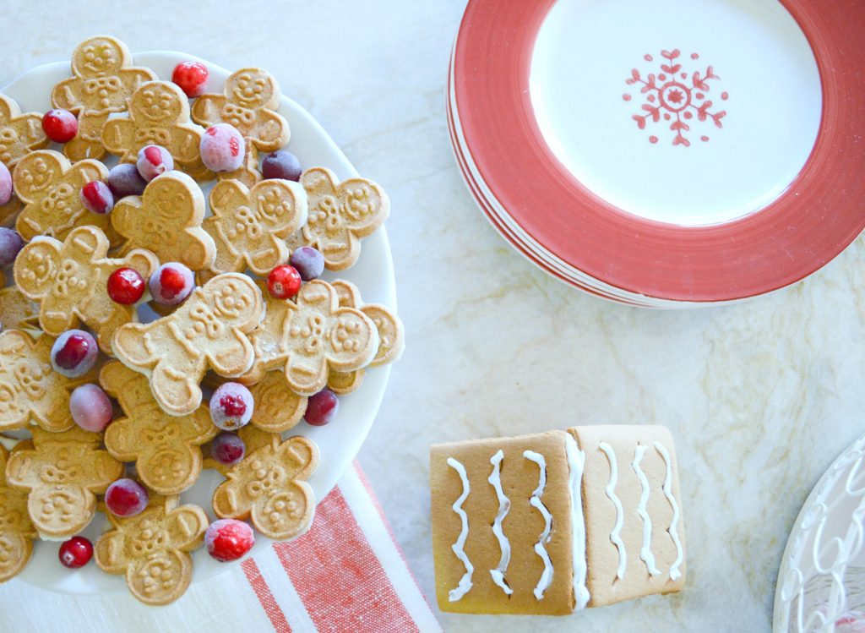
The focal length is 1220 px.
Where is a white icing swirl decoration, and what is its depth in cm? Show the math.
Location: (463, 533)
Endpoints: (459, 462), (461, 596)
Span in pixels = sqrt((461 - 459)**2 + (596 - 462)**2) = 134 px
Actual span ~ 5.8 cm
Depth = focal length * actual span / span in pixels = 1220 * 5.8 / 134 = 52.8 cm
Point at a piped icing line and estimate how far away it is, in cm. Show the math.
Location: (577, 520)
Endpoints: (568, 433), (582, 608)
Span in pixels = sqrt((582 - 568)**2 + (608 - 433)**2) = 176 px
Actual span ~ 7.3 cm
Depth = focal length * actual span / span in pixels = 1220 * 7.3 / 176 = 50.6 cm
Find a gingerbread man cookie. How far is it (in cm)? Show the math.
Location: (194, 341)
Endpoints: (146, 375), (260, 291)
Span in pixels = sqrt((260 - 146)**2 + (375 - 291)**2) = 142 px
Actual span ~ 5.5 cm
Depth = focal length * actual span / span in pixels = 1220 * 5.5 / 142 = 47.3 cm
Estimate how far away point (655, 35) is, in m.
0.582
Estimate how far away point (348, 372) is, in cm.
49.6
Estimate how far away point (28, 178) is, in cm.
49.1
